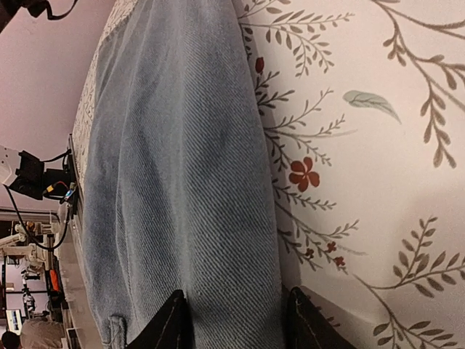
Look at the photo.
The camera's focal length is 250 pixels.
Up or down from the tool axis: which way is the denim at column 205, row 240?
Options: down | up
up

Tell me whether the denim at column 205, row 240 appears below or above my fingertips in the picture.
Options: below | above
above

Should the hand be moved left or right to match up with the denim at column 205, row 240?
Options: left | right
left

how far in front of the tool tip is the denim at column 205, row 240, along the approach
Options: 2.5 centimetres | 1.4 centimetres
1.4 centimetres

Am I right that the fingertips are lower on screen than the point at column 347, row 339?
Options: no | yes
no

